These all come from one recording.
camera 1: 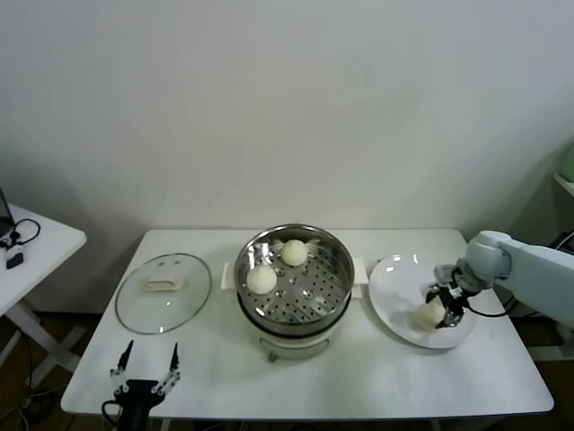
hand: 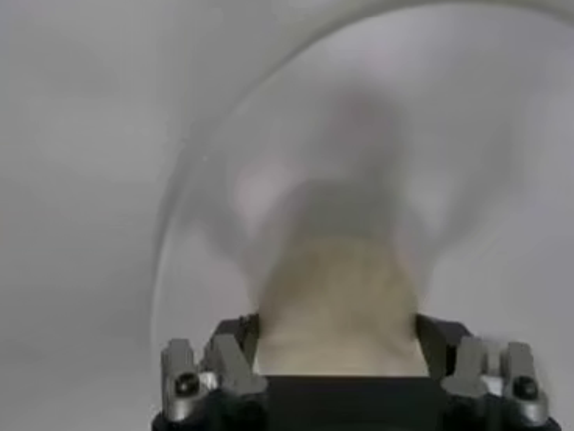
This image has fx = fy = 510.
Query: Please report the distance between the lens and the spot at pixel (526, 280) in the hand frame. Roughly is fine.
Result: 11 inches.
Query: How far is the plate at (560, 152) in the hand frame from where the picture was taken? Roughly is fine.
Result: 11 inches.
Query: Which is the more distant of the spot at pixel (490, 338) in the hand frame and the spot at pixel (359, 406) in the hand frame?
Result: The spot at pixel (490, 338) in the hand frame.
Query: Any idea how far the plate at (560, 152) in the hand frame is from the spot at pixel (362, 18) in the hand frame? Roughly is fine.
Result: 5 inches.
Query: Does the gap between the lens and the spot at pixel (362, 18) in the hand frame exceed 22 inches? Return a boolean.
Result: False
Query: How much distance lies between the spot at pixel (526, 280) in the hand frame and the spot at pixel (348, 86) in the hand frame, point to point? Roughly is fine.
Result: 6 inches.
